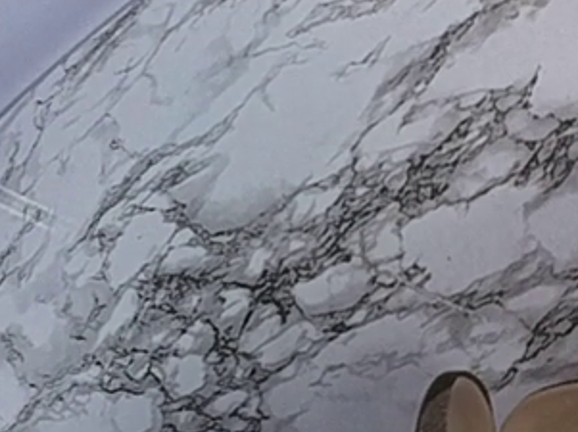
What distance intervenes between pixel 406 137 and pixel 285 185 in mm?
70

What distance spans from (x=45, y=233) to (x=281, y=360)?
0.811 ft

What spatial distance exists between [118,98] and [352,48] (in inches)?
7.94

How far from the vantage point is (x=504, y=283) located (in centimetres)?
25.1

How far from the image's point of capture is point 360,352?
276 mm

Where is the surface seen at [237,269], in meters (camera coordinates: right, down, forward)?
(-0.027, 0.028, 0.336)

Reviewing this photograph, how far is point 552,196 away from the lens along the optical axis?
0.25 metres

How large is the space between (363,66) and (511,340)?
172 mm

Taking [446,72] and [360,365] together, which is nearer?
[360,365]

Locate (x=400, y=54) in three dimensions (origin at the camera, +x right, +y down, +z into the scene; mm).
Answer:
(57, -85, 332)

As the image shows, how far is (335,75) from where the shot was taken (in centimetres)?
35.2

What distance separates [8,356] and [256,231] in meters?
0.23

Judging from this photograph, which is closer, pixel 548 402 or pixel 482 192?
pixel 548 402

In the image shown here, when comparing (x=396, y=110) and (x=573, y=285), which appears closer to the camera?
(x=573, y=285)

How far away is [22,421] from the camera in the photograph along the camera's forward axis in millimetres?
396

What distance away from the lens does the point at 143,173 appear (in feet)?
1.37

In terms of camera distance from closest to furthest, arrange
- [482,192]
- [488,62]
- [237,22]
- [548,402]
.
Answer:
[548,402]
[482,192]
[488,62]
[237,22]

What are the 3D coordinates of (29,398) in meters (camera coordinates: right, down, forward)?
(-0.175, 0.118, 0.399)

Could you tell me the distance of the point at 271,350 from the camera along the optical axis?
0.30m

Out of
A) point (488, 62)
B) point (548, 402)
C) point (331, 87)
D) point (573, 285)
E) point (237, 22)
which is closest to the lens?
point (548, 402)

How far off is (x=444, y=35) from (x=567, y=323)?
0.541 ft

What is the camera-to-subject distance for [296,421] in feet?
0.92

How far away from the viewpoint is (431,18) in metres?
0.33
